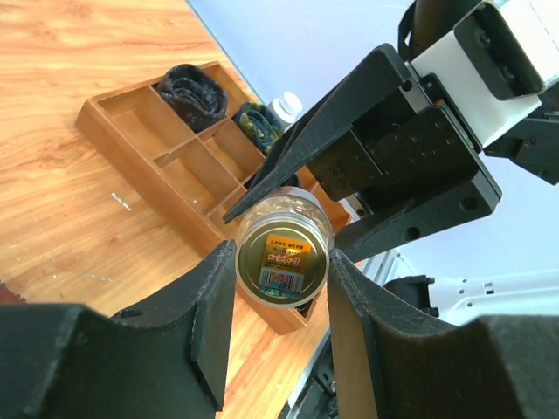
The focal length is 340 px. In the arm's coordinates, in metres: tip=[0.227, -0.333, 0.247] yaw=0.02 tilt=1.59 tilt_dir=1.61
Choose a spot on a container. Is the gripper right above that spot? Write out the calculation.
Container: at (286, 235)
Where the gripper would land: (283, 255)
Error right in the image: about -0.009 m
Error up in the image: about -0.001 m
Image right, in the arm's axes = (cos(yaw), sin(yaw)) = (cos(0.02), sin(0.02)) = (1.000, 0.020)
Image up, in the arm's axes = (-sin(yaw), cos(yaw)) = (-0.020, 1.000)
Move = error right * image right + error up * image up = -0.009 * (1.000, 0.020) + (-0.001) * (-0.020, 1.000) = (-0.009, -0.001) m
Goal = tip + move = (0.227, -0.333) + (-0.009, -0.001) = (0.218, -0.334) m
Distance to move = sqrt((-0.009)^2 + (-0.001)^2) = 0.009 m
Lined up (within 0.02 m)? 0.009 < 0.02, so yes
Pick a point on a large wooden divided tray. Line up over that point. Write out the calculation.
Large wooden divided tray: at (190, 175)
Where the gripper would land: (283, 255)
Error right in the image: about 0.016 m (measured parallel to the ground, though from here the point appears left of the landing spot)
Error up in the image: about 0.250 m
Image right, in the arm's axes = (cos(yaw), sin(yaw)) = (cos(0.02), sin(0.02)) = (1.000, 0.020)
Image up, in the arm's axes = (-sin(yaw), cos(yaw)) = (-0.020, 1.000)
Move = error right * image right + error up * image up = 0.016 * (1.000, 0.020) + 0.250 * (-0.020, 1.000) = (0.011, 0.250) m
Goal = tip + move = (0.227, -0.333) + (0.011, 0.250) = (0.238, -0.083) m
Distance to move = sqrt(0.011^2 + 0.250^2) = 0.250 m
Lined up before the move (within 0.02 m)? 0.250 >= 0.02, so no
